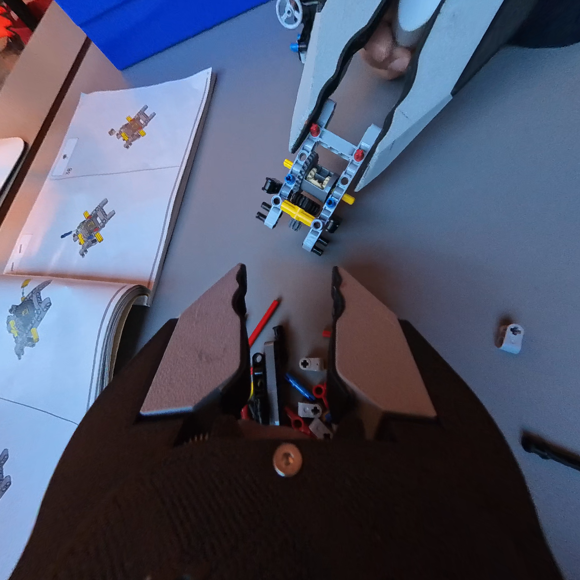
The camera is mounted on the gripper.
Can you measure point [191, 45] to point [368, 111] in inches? 10.6
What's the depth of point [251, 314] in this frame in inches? 7.2
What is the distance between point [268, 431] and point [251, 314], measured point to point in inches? 3.9
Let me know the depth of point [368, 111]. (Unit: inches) 8.4
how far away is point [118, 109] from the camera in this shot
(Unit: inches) 11.7
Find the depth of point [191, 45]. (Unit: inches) 12.3
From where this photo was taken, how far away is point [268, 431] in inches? 3.6
